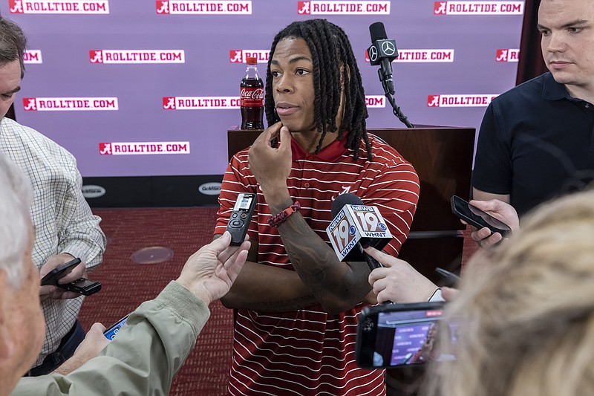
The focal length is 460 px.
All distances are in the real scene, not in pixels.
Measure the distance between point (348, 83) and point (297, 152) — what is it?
0.25 metres

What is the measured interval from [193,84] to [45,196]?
9.29ft

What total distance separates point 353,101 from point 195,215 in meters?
2.89

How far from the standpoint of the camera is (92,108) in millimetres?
3838

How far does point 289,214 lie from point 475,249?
2.65 metres

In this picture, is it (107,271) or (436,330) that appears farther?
(107,271)

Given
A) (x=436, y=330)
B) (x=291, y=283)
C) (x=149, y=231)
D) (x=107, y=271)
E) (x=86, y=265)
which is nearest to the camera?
(x=436, y=330)

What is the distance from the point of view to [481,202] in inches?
43.6

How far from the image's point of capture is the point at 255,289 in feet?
3.53

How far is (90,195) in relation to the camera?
401 cm

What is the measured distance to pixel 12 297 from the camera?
490 mm

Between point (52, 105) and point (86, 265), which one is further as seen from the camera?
point (52, 105)

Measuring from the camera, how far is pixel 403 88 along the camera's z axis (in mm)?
3977

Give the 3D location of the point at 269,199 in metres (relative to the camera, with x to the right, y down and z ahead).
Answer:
(-0.06, 0.00, 1.06)

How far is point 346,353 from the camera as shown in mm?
1111

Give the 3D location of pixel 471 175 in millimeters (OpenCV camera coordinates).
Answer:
(552, -71, 1453)

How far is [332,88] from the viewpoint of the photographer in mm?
1197

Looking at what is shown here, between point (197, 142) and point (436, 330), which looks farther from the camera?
point (197, 142)

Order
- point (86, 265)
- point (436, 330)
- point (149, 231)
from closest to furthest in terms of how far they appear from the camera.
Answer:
point (436, 330) → point (86, 265) → point (149, 231)

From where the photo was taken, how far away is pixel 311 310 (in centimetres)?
113

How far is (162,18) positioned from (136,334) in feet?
11.7

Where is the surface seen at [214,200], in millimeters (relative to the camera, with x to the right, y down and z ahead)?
(-747, 27, 4168)

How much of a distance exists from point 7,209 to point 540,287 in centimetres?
52
